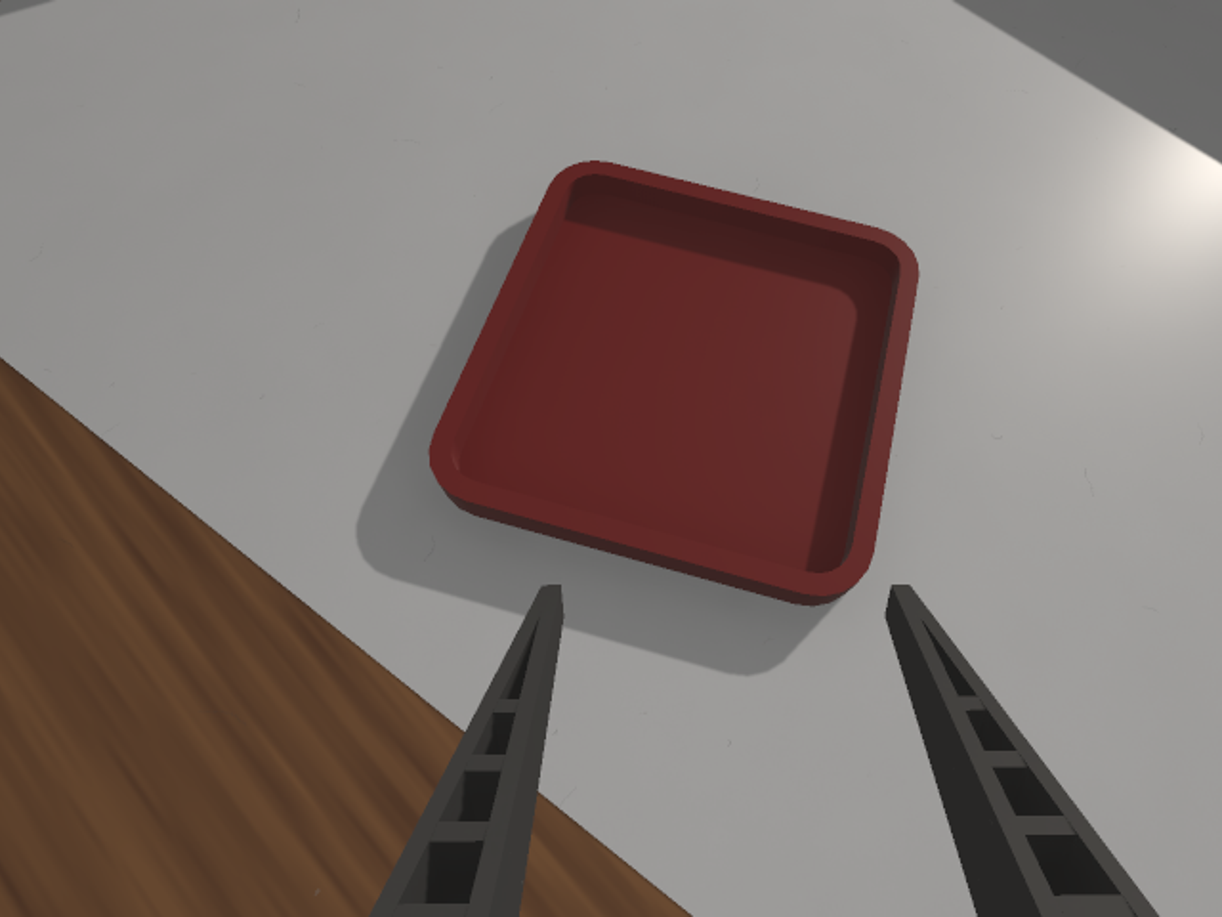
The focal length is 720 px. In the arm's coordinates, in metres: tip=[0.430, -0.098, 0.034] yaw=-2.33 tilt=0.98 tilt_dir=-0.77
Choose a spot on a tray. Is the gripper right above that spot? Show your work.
Tray: pixel (688, 383)
Where the gripper would land if it went straight down: (698, 660)
Error right in the picture ≈ -0.002 m
Error up in the picture ≈ 0.078 m
Picture right, in the arm's axes = (cos(yaw), sin(yaw)) = (cos(-2.33), sin(-2.33)) = (-0.688, -0.725)
Picture up, in the arm's axes = (-sin(yaw), cos(yaw)) = (0.725, -0.688)
Move = error right * picture right + error up * picture up = -0.002 * (-0.688, -0.725) + 0.078 * (0.725, -0.688) = (0.058, -0.052) m
Target = tip + move = (0.430, -0.098) + (0.058, -0.052) = (0.488, -0.150) m
Length of the move = sqrt(0.058^2 + (-0.052)^2) = 0.078 m
Lined up (within 0.02 m)? 0.078 >= 0.02, so no
